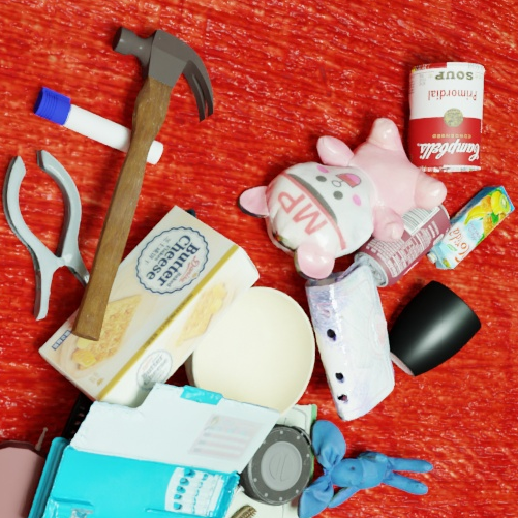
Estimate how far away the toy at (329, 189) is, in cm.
105.8
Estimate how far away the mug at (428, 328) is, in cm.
115.7
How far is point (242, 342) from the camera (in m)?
0.991
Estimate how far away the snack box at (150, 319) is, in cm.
95.0
